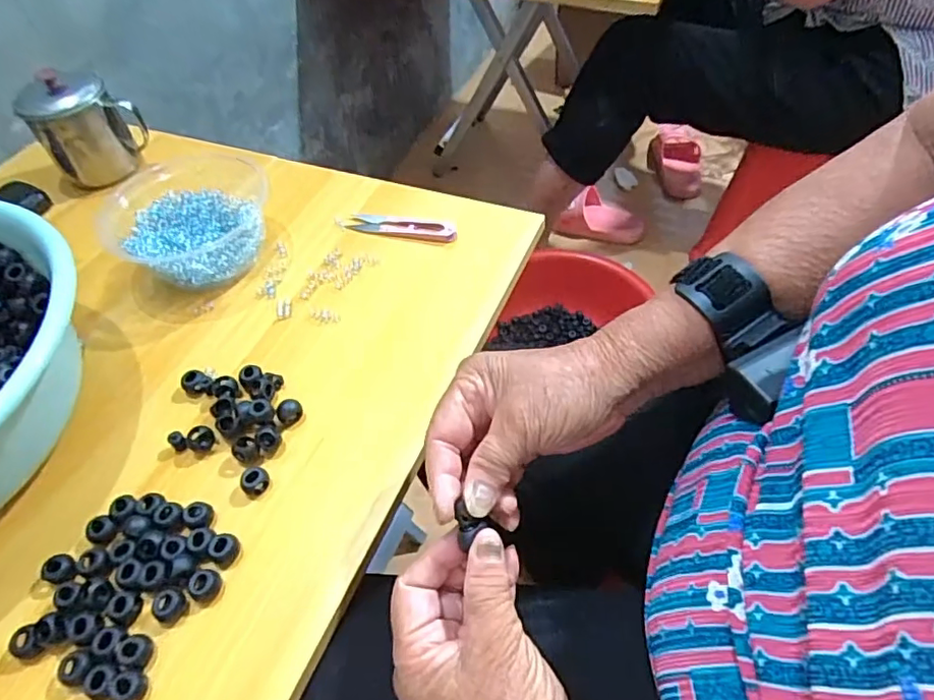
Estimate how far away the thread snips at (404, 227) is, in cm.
52.7
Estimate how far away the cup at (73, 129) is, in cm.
57.6
